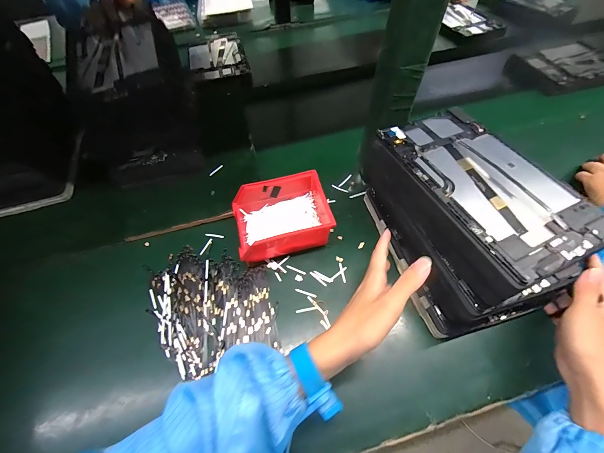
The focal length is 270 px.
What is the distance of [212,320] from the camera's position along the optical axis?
1.227ft

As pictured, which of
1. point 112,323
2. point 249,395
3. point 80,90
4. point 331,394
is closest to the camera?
point 249,395

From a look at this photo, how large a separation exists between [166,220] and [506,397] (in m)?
0.571

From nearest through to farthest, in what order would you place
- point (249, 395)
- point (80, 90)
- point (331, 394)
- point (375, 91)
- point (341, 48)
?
1. point (249, 395)
2. point (331, 394)
3. point (375, 91)
4. point (80, 90)
5. point (341, 48)

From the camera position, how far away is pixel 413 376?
33.2cm

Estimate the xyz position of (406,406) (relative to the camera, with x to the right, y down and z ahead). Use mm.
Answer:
(123, 212, 316)

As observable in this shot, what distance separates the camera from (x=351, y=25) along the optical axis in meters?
0.918

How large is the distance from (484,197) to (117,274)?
579 mm

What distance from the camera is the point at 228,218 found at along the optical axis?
0.456m

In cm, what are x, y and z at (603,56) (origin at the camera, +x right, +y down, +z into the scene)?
(75.1, -42.2, 66.5)

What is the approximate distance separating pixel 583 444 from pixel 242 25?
3.793 ft

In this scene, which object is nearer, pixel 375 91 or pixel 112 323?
pixel 375 91

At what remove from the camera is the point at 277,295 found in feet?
1.272

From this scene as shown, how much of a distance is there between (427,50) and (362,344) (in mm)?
324

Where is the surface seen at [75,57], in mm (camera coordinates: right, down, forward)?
(-389, -289, 459)

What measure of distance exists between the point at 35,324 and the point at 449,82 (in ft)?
3.358

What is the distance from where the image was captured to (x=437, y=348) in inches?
13.63

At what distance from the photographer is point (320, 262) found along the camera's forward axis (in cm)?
41.1

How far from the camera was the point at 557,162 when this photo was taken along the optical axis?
496 millimetres

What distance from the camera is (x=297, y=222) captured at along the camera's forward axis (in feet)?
1.380

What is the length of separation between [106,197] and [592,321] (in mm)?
724

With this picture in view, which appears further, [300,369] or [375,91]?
[375,91]
